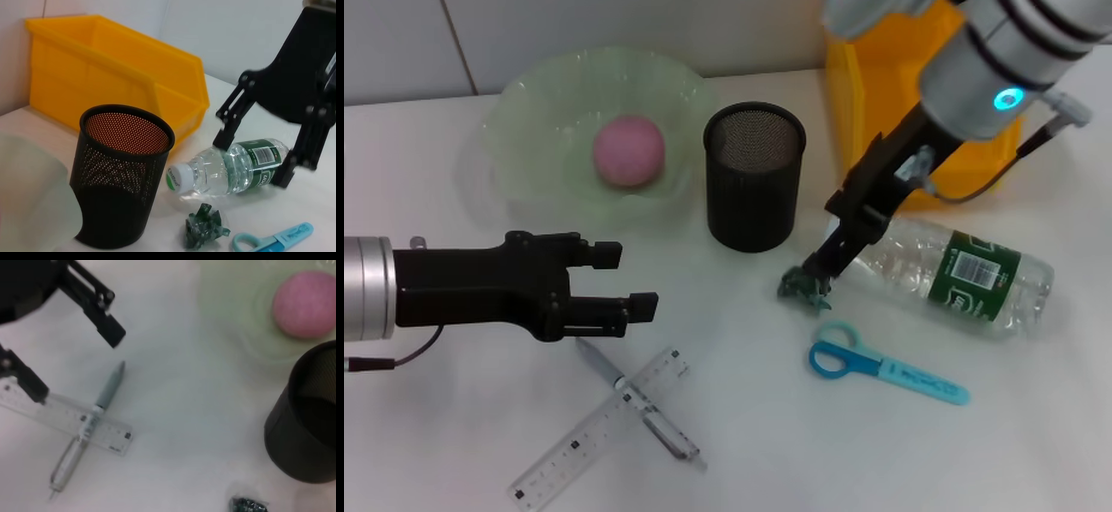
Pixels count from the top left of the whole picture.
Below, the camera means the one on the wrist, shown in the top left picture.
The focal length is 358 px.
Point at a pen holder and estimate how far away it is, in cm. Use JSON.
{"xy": [121, 175], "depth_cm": 28.9}
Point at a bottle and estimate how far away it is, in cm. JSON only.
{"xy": [236, 167], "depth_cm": 41.8}
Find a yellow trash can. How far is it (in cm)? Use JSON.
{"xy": [117, 68], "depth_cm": 40.3}
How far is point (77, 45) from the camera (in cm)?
41.5
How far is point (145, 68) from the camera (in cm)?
53.4
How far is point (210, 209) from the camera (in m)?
0.364
